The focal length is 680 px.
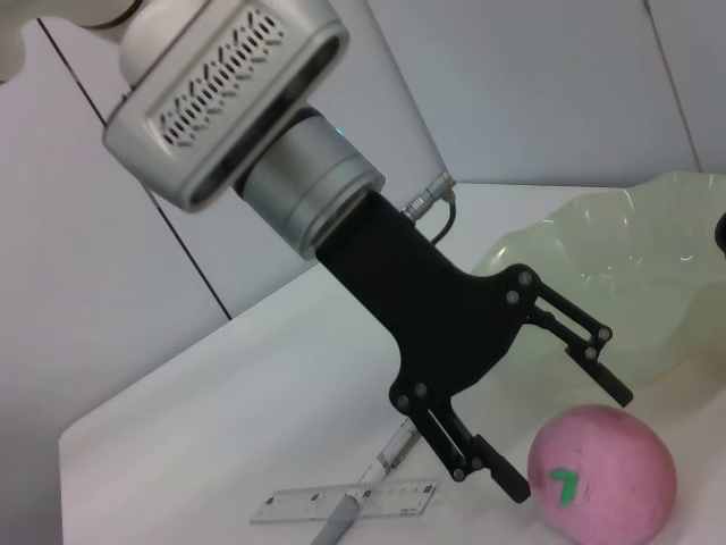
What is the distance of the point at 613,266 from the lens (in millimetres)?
528

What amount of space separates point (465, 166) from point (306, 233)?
64.7cm

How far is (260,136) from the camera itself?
0.275 meters

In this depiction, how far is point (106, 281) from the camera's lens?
80.9cm

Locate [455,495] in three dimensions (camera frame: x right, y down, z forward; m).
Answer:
(0.049, 0.129, 0.403)

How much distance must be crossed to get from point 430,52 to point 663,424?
1.888 feet

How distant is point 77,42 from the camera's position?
0.757m

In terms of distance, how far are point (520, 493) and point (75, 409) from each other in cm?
65.2

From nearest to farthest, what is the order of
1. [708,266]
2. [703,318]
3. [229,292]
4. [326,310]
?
[703,318] < [708,266] < [326,310] < [229,292]

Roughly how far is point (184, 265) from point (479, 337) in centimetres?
62.2

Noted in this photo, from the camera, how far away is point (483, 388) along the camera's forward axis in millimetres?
483

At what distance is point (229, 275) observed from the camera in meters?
0.884

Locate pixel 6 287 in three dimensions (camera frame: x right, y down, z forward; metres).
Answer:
(-0.399, 0.014, 0.759)

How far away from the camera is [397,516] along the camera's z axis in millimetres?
409

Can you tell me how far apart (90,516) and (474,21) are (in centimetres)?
60.5

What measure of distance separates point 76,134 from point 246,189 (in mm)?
553

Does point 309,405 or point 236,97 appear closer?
point 236,97

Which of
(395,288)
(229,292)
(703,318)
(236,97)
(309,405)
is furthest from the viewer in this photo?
(229,292)

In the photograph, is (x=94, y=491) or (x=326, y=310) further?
(x=326, y=310)

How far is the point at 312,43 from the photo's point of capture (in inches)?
10.34

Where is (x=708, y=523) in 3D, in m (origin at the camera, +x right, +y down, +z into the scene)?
(0.151, 0.112, 0.311)

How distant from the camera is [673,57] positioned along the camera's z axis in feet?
1.823

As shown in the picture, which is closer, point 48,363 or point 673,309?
point 673,309
